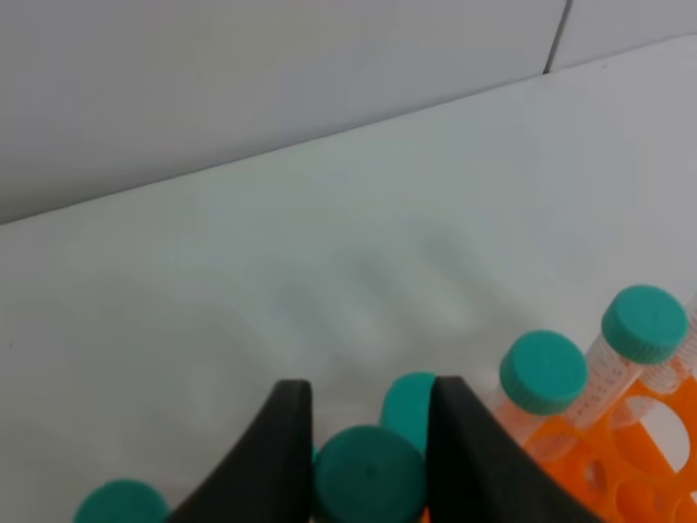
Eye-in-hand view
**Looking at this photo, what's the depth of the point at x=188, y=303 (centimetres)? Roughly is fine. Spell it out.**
Thirty centimetres.

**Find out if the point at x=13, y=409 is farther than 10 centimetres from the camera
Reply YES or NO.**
YES.

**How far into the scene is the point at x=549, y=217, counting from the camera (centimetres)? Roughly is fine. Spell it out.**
Thirty-four centimetres.

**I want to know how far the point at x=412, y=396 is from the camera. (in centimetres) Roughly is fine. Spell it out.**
Sixteen centimetres.

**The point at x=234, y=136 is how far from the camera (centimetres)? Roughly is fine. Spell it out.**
Thirty-four centimetres.

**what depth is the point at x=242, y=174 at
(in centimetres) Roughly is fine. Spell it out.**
Thirty-four centimetres.

